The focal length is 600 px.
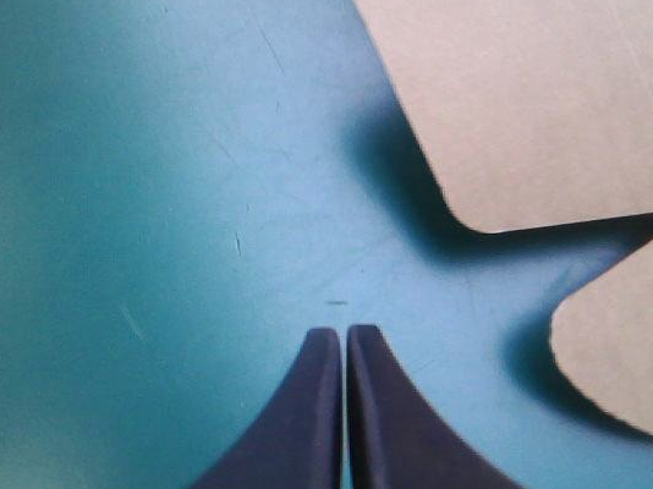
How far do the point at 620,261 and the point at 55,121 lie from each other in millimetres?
270

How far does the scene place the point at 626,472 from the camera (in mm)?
253

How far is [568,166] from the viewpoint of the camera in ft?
0.838

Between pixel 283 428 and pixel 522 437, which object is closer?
pixel 283 428

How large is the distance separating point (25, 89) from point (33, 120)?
0.017 metres

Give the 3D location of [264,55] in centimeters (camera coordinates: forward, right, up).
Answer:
(29.9, -3.1, 9.5)

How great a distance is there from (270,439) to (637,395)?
222mm

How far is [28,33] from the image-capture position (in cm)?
29.7

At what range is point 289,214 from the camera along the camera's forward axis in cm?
27.7

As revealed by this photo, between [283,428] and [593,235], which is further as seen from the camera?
[593,235]

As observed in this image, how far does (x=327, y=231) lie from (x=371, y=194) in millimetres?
28

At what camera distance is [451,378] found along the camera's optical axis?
26.1cm

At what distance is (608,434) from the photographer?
0.841ft

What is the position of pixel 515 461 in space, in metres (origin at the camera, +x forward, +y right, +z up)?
(0.252, 0.077, -0.088)

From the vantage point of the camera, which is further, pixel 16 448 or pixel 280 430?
pixel 16 448

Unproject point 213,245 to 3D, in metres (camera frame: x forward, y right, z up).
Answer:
(0.272, -0.051, 0.000)

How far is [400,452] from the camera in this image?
76mm

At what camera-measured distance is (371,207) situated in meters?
0.280

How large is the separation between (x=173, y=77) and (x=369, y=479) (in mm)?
259

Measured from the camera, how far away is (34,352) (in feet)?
0.841

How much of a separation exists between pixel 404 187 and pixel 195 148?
0.100 m
